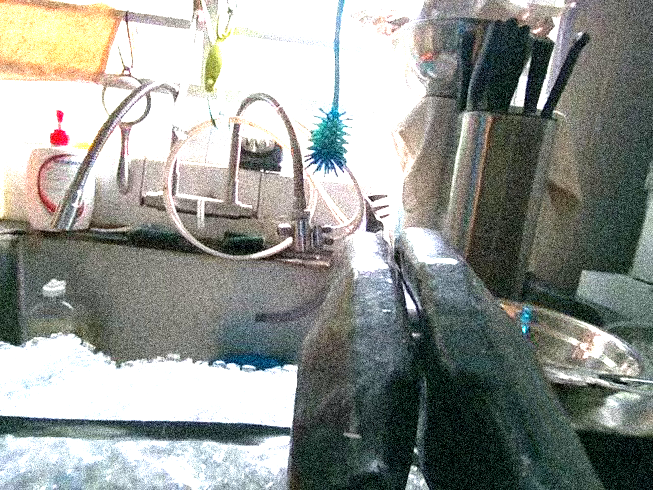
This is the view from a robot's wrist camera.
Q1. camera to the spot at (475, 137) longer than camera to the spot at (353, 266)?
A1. Yep

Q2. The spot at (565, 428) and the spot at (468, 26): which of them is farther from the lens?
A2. spot at (468, 26)

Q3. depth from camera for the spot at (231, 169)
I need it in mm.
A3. 644

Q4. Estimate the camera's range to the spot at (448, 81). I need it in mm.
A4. 564

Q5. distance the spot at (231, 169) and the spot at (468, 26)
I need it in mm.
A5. 389

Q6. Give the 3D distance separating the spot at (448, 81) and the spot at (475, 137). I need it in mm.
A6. 137

